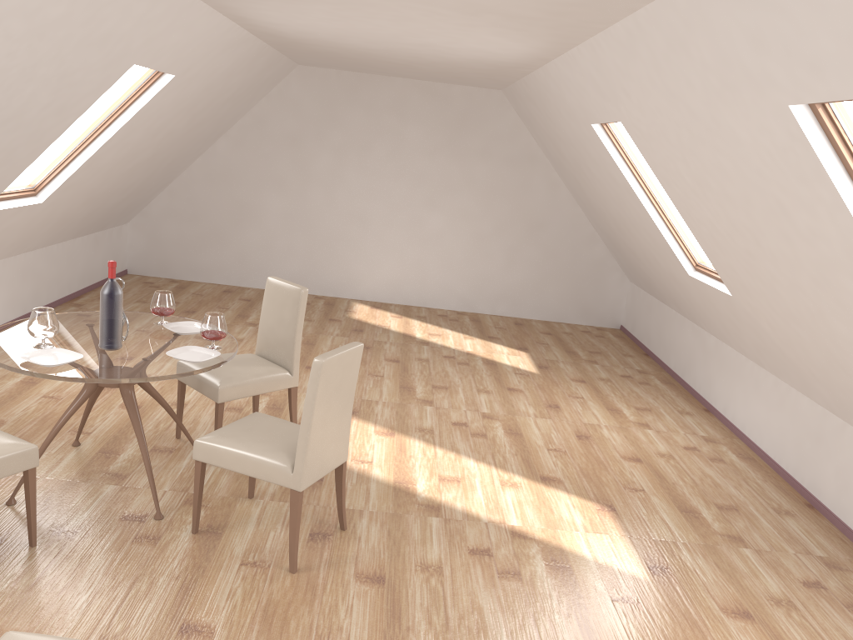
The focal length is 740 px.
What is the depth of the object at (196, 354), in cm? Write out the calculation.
Edge pixels: (166, 352), (219, 355)
Actual span: about 26.3 cm
Apparent span = sqrt((219 - 166)^2 + (355 - 352)^2) = 53 px
Depth = focal length * actual span / apparent span = 740 * 26.3 / 53 = 367.2 cm
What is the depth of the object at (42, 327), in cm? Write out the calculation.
Edge pixels: (42, 306), (42, 349)
Actual span: about 20.2 cm
Apparent span = 349 - 306 = 43 px
Depth = focal length * actual span / apparent span = 740 * 20.2 / 43 = 347.6 cm
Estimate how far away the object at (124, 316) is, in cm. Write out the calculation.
Edge pixels: (117, 276), (125, 340)
Actual span: about 32.2 cm
Apparent span = sqrt((125 - 117)^2 + (340 - 276)^2) = 64 px
Depth = focal length * actual span / apparent span = 740 * 32.2 / 64 = 372.3 cm
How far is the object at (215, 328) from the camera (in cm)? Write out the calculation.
Edge pixels: (214, 311), (214, 349)
Actual span: about 19.7 cm
Apparent span = 349 - 311 = 38 px
Depth = focal length * actual span / apparent span = 740 * 19.7 / 38 = 383.6 cm
